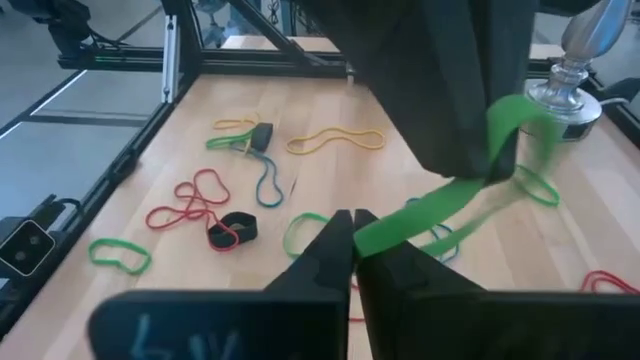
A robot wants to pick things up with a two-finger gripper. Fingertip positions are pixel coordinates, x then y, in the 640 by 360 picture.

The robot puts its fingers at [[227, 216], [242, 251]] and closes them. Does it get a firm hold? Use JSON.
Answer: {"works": true}

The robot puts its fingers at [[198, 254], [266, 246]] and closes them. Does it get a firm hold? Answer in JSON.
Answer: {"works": false, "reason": "slips"}

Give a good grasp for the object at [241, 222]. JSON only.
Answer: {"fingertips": [[201, 235], [267, 230]]}

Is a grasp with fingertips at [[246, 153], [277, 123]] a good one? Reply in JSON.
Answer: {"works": true}

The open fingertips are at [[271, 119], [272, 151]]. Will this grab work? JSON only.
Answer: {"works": false, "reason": "slips"}

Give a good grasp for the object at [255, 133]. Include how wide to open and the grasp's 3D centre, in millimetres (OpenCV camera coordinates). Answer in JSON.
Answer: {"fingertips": [[242, 141], [280, 136]], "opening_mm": 56, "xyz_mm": [-86, -57, 481]}

